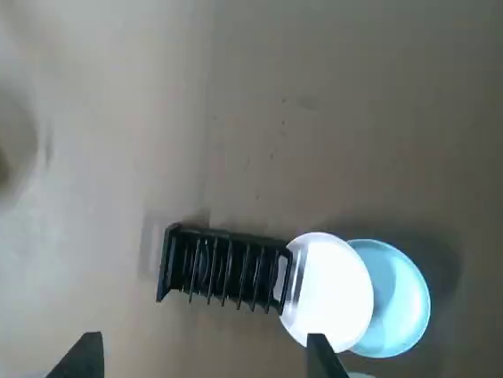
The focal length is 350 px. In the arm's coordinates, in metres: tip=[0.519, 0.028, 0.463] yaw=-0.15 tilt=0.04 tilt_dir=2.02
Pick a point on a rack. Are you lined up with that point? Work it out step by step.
Rack: at (223, 268)
Where the gripper would land: (228, 224)
Offset right in the image ≈ -0.009 m
Offset up in the image ≈ -0.073 m
Image right, in the arm's axes = (cos(yaw), sin(yaw)) = (cos(-0.15), sin(-0.15)) = (0.989, -0.149)
Image up, in the arm's axes = (-sin(yaw), cos(yaw)) = (0.149, 0.989)
Move = offset right · image right + offset up · image up = -0.009 · (0.989, -0.149) + (-0.073) · (0.149, 0.989) = (-0.020, -0.071) m
New position = tip + move = (0.519, 0.028) + (-0.020, -0.071) = (0.499, -0.043) m
Distance to move = √((-0.020)² + (-0.071)²) = 0.074 m
Lined up (within 0.02 m)? 0.074 ≥ 0.02, so no
